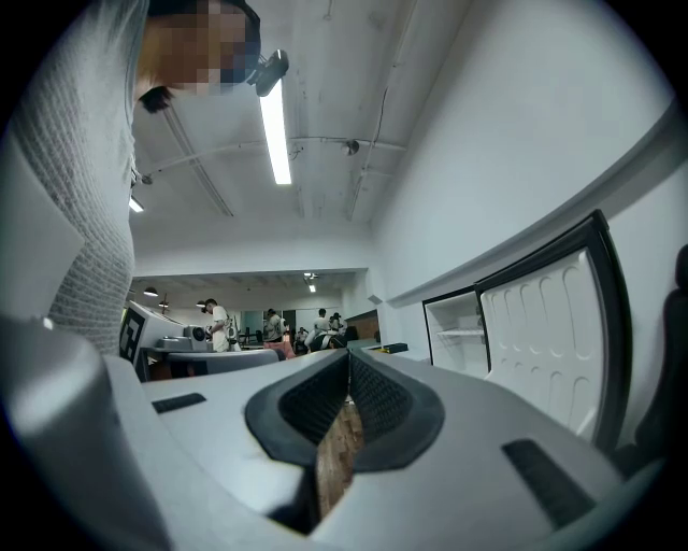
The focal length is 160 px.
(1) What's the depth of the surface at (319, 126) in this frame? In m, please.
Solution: 1.41 m
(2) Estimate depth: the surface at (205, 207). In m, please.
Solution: 2.41 m
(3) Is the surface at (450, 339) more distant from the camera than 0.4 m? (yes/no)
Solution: Yes
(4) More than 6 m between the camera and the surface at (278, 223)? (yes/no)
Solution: No
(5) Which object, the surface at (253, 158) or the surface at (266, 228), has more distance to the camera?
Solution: The surface at (266, 228)
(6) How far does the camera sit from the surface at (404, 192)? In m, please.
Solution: 1.91 m
